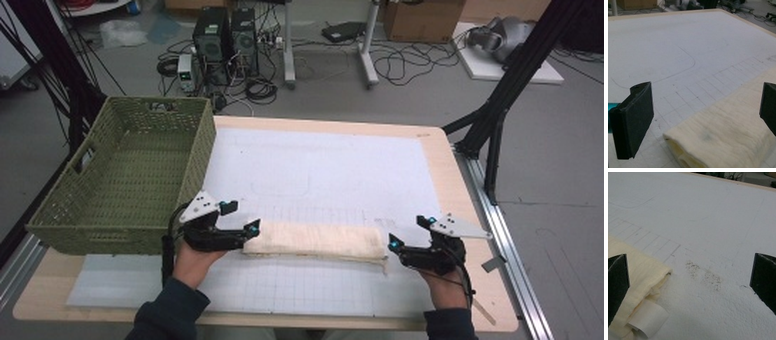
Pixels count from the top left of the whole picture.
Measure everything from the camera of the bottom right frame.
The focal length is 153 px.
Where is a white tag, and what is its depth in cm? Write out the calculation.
Pixel: (648, 319)
Edge pixels: (637, 310), (660, 327)
Apparent size = sqrt((660 - 637)**2 + (327 - 310)**2) = 29 px
True size ~ 2.8 cm
Distance from the camera = focal length * true size / apparent size = 153 * 2.8 / 29 = 14.8 cm
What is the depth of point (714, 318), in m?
0.148
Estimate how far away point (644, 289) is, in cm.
15.3
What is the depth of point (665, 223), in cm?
26.2
